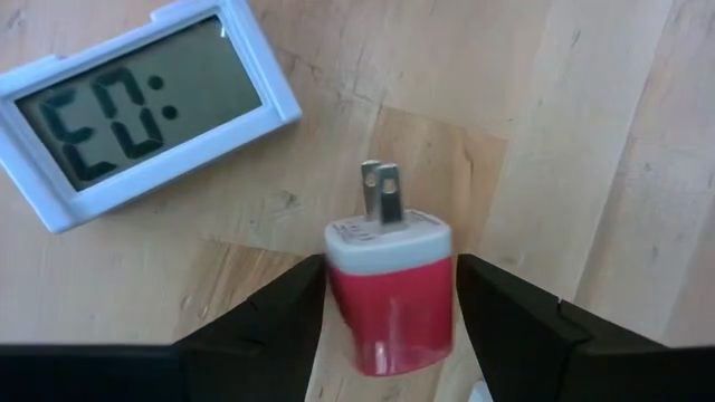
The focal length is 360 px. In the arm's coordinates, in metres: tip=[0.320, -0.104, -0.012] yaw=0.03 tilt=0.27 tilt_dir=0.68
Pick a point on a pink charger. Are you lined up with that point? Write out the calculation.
Pink charger: at (388, 245)
Going straight down, the gripper lands at: (394, 267)
Offset right in the picture ≈ -0.010 m
Offset up in the picture ≈ 0.014 m
Picture right, in the arm's axes = (cos(yaw), sin(yaw)) = (cos(0.03), sin(0.03)) = (1.000, 0.030)
Picture up, in the arm's axes = (-sin(yaw), cos(yaw)) = (-0.030, 1.000)
Move = offset right × picture right + offset up × picture up = -0.010 × (1.000, 0.030) + 0.014 × (-0.030, 1.000) = (-0.010, 0.014) m
Goal = tip + move = (0.320, -0.104) + (-0.010, 0.014) = (0.310, -0.090) m
Distance to move = √((-0.010)² + 0.014²) = 0.017 m
Lined up (within 0.02 m)? 0.017 < 0.02, so yes
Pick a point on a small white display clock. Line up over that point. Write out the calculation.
Small white display clock: at (123, 113)
Going straight down, the gripper lands at: (394, 267)
Offset right in the picture ≈ -0.066 m
Offset up in the picture ≈ 0.044 m
Picture right, in the arm's axes = (cos(yaw), sin(yaw)) = (cos(0.03), sin(0.03)) = (1.000, 0.030)
Picture up, in the arm's axes = (-sin(yaw), cos(yaw)) = (-0.030, 1.000)
Move = offset right × picture right + offset up × picture up = -0.066 × (1.000, 0.030) + 0.044 × (-0.030, 1.000) = (-0.067, 0.042) m
Goal = tip + move = (0.320, -0.104) + (-0.067, 0.042) = (0.253, -0.062) m
Distance to move = √((-0.067)² + 0.042²) = 0.079 m
Lined up before moving (within 0.02 m)? 0.079 ≥ 0.02, so no
